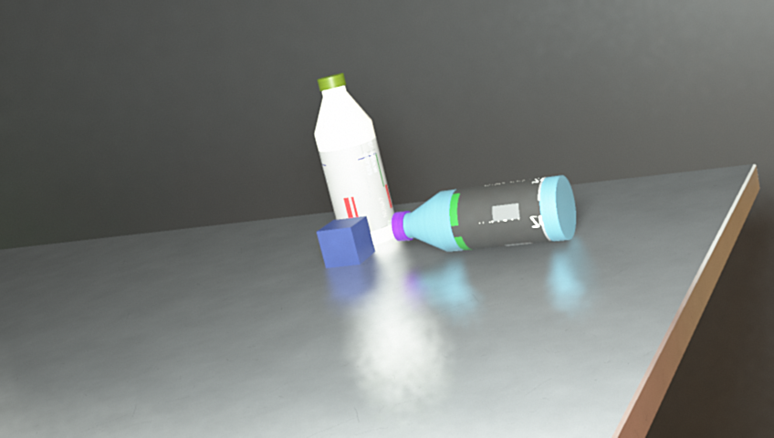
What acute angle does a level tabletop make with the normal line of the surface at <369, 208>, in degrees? 0 deg
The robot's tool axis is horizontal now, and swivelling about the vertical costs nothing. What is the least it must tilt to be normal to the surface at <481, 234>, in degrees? 17 deg
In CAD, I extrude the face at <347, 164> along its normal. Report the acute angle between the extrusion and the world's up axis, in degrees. 90 deg
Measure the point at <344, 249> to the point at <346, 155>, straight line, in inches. 4 inches
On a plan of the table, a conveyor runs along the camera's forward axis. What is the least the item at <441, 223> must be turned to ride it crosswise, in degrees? 25 deg
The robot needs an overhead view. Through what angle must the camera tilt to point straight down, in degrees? 77 deg
